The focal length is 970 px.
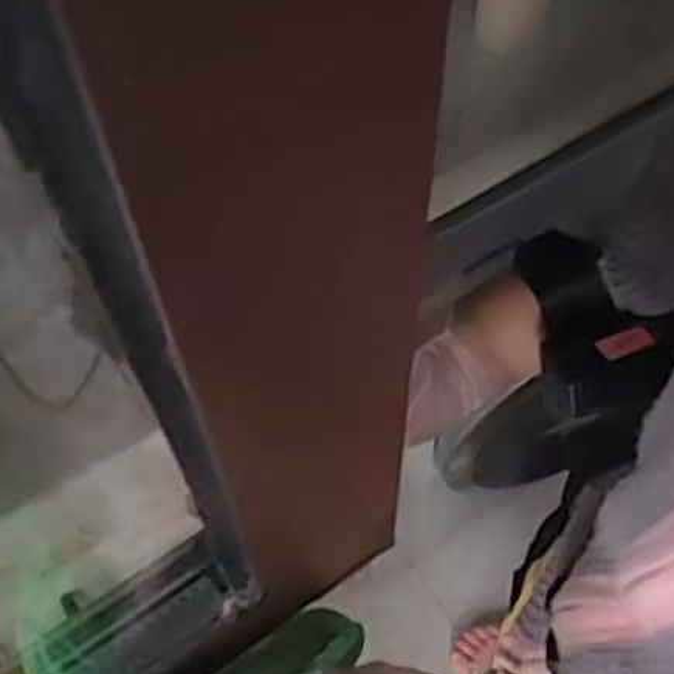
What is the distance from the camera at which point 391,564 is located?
1466mm

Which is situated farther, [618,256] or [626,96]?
[626,96]

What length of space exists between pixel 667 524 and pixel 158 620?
0.182 meters

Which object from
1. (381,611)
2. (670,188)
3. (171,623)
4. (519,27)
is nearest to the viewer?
(171,623)

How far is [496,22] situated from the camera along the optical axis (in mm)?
655

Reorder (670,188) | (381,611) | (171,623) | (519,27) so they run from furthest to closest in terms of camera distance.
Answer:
(381,611), (519,27), (670,188), (171,623)

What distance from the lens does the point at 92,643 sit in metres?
0.356

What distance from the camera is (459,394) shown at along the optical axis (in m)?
0.419

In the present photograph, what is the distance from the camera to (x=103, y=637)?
35.6 centimetres

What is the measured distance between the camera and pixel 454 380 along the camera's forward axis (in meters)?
0.415

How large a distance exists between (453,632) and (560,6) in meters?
1.060

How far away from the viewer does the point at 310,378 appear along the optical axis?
40.7 cm

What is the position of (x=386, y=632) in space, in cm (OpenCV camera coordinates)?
(7.5, 43.2, 148.0)

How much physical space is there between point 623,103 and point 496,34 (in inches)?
4.44

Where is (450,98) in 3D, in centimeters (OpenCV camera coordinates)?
(8.0, -16.8, 66.5)

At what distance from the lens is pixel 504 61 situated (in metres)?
0.676

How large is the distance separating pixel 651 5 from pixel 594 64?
7.6 centimetres

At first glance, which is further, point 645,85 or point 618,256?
point 645,85

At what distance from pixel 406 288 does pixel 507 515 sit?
1.109m

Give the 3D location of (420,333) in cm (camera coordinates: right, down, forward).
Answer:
(3.5, -0.2, 40.0)

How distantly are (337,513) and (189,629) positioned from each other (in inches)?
3.26

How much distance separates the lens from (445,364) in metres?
0.410
